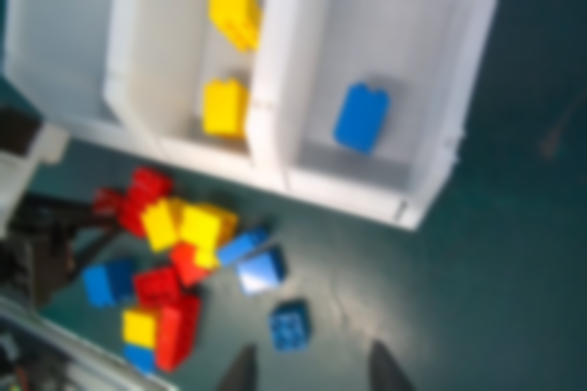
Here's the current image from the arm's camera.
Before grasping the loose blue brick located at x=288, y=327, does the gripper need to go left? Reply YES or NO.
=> YES
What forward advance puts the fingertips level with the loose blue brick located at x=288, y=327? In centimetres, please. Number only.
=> 10.8
